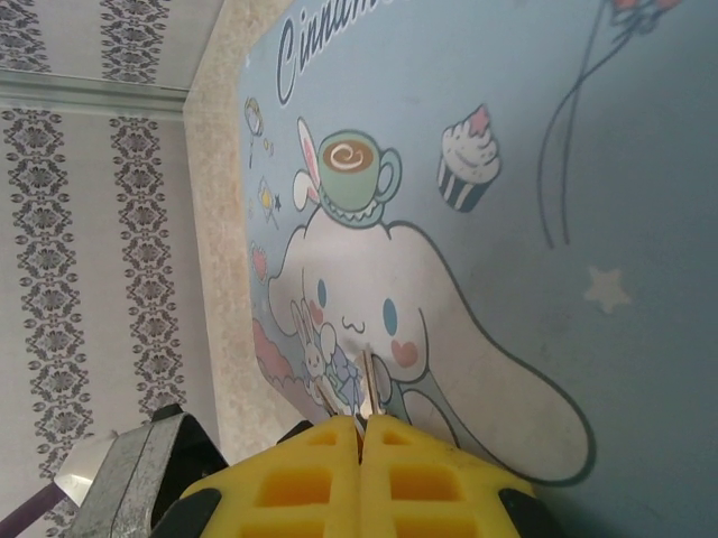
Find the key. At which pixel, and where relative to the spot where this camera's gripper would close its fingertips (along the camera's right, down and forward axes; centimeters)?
(367, 387), offset (0.1, -0.7, 1.6)

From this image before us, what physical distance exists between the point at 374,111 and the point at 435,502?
0.263 feet

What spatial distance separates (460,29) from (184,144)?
74.8 cm

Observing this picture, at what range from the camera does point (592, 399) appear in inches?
2.44

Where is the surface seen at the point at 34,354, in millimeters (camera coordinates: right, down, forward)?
(-460, 115, 618)

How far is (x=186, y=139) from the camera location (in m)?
0.68

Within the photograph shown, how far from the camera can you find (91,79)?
64.3 cm

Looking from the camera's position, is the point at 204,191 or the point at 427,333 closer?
the point at 427,333

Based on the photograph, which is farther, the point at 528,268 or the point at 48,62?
the point at 48,62

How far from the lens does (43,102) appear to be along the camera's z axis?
63.2 centimetres

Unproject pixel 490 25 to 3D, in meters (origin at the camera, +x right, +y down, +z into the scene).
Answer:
(0.021, -0.041, 0.071)

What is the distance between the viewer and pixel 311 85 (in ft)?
0.41

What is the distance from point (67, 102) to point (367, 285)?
2.408ft

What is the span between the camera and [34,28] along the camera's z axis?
1.693 feet

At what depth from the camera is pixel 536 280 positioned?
68 mm

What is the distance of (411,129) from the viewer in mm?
90

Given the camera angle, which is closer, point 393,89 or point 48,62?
point 393,89

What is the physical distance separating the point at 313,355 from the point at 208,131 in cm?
49.6
